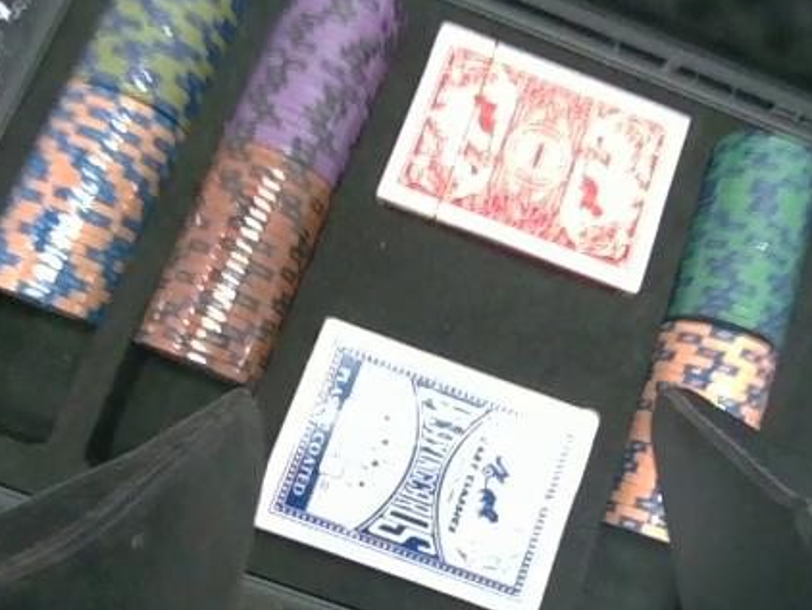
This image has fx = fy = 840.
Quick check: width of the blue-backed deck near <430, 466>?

It's about 0.090m across.

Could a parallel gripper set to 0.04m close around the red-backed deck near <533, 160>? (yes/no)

No.

